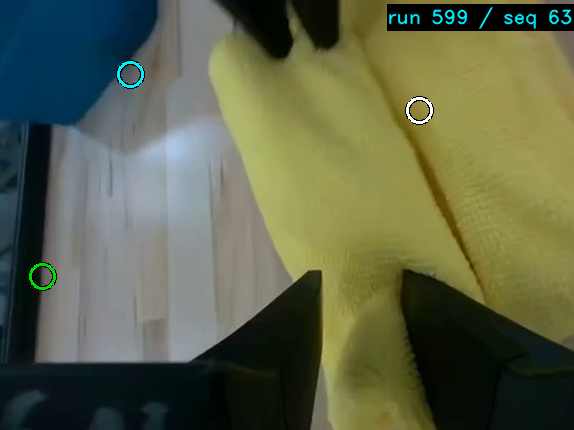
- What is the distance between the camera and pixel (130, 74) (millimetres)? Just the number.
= 311
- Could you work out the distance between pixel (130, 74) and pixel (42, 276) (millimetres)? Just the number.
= 216
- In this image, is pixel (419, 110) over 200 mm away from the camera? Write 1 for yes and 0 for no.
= 0
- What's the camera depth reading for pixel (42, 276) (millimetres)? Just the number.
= 391
